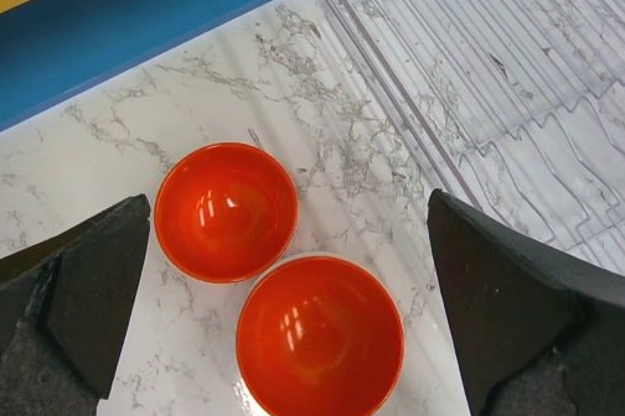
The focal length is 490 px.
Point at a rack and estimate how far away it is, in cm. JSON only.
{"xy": [510, 15], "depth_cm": 49.9}
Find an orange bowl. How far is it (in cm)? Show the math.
Location: (319, 334)
Edges: (237, 344), (403, 344)
Size in pixels = 403 - 237 = 166 px
Real size ≈ 11.1 cm
Distance = focal length × real size / size in pixels = 490 × 11.1 / 166 = 32.8 cm
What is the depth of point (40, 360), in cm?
8.6
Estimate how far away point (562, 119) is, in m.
0.452
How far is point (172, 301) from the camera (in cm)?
40.6
